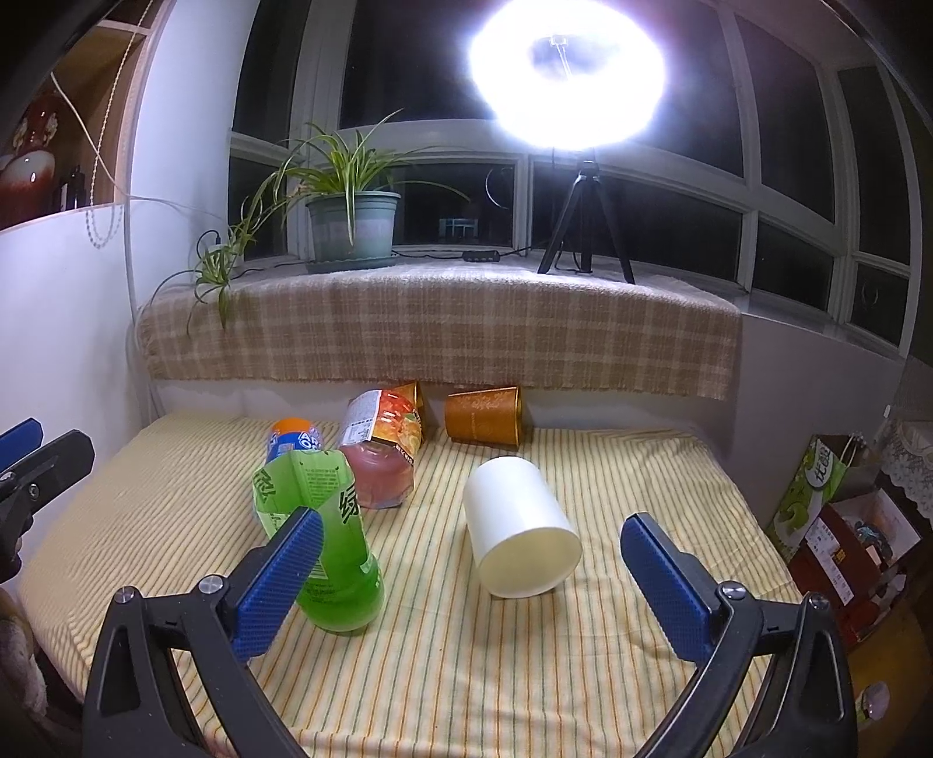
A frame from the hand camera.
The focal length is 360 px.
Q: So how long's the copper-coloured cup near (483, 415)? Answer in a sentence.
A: The maximum extent of the copper-coloured cup near (483, 415) is roughly 8.9 centimeters.
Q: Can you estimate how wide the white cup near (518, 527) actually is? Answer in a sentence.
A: To fit around the white cup near (518, 527), the fingers should spread 6.6 centimeters.
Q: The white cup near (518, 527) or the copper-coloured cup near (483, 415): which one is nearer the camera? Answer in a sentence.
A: Of the white cup near (518, 527) and the copper-coloured cup near (483, 415), nearest the camera position is the white cup.
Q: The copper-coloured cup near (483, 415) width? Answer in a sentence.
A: To grasp the copper-coloured cup near (483, 415), the gripper must open about 6.3 centimeters.
